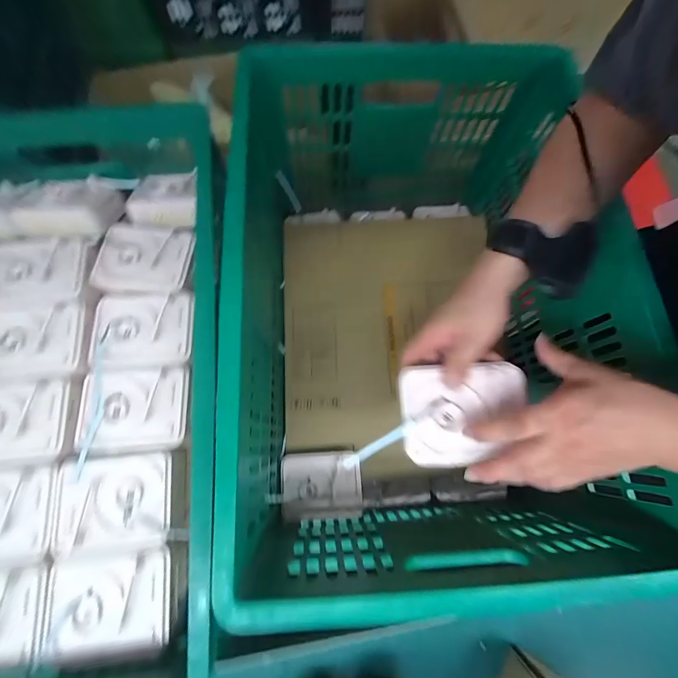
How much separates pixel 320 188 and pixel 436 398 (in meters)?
0.530

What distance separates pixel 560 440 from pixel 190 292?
443mm

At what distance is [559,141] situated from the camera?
1.092ft

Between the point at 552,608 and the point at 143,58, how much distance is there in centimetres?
164.0

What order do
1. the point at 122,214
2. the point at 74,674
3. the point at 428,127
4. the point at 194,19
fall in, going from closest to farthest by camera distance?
the point at 74,674
the point at 122,214
the point at 428,127
the point at 194,19

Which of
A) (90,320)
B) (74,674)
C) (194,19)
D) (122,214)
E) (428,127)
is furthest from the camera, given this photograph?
(194,19)

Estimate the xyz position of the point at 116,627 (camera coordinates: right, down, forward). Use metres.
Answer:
(-0.221, 0.287, 0.329)

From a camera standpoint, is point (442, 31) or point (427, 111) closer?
point (427, 111)

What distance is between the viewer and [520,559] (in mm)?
344

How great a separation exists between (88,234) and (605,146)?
0.644 m

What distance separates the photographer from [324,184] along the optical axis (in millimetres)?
682

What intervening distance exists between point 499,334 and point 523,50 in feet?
1.427

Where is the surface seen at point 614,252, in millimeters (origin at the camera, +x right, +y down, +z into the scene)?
(328, -103, 393)

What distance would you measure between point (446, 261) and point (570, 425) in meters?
0.601

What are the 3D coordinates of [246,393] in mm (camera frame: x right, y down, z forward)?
(-150, 88, 534)

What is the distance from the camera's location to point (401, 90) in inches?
19.87

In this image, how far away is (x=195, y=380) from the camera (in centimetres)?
41.2

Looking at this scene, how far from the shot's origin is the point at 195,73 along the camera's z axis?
1.044 metres

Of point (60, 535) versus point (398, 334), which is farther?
point (398, 334)

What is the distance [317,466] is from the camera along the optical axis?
52.8cm

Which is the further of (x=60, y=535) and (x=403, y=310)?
(x=403, y=310)

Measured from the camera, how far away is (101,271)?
1.439 feet

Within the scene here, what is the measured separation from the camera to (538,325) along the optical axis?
0.529 m
